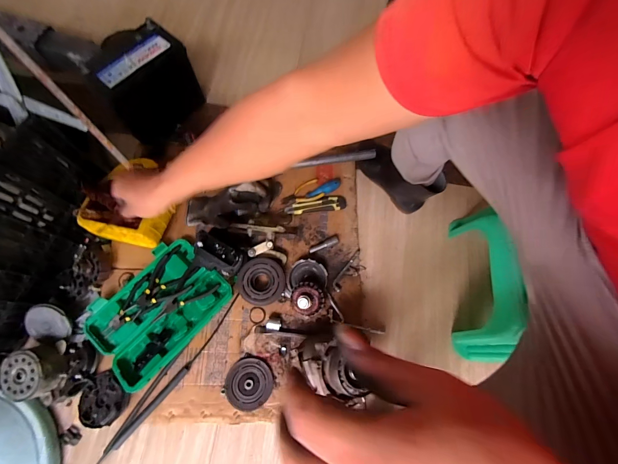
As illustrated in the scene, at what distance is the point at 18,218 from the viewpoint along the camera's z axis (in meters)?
0.61

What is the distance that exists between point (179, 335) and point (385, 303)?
1.613 ft

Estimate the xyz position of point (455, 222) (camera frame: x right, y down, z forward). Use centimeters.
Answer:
(39.8, -2.7, 80.2)

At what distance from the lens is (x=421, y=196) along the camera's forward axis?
0.74 metres

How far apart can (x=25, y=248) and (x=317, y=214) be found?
26.21 inches

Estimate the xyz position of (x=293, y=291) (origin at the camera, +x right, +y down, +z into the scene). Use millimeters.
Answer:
(-37, 141, 697)

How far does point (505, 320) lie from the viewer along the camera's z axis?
1.855ft

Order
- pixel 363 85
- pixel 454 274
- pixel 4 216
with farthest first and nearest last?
pixel 454 274
pixel 4 216
pixel 363 85

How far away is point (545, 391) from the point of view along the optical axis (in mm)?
303

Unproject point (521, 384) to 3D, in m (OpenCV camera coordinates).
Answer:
(0.234, 0.168, 0.324)

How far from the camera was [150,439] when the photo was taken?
25.18 inches

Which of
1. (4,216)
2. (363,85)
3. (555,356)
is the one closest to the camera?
(363,85)

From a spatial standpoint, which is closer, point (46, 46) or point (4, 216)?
point (4, 216)

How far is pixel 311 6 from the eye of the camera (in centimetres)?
115.3

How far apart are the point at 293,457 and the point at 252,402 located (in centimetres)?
57.7

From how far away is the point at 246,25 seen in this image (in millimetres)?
1155

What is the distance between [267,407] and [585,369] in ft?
1.86

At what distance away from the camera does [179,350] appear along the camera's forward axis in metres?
0.66

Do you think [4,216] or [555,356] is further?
[4,216]

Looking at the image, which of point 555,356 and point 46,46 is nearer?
point 555,356

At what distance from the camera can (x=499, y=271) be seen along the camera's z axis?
60.6 centimetres

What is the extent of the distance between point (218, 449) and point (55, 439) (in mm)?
358

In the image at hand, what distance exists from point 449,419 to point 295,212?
0.68 metres
